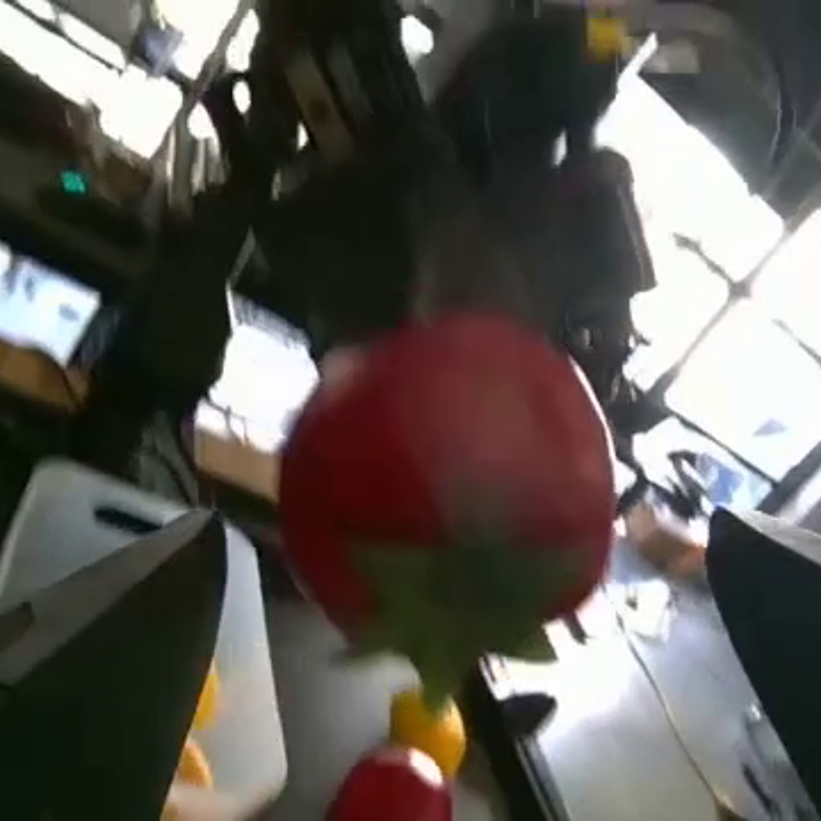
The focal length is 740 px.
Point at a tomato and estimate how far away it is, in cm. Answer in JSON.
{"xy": [393, 790], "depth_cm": 41.9}
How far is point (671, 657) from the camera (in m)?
3.658
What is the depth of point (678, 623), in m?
4.144
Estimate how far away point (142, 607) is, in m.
0.078
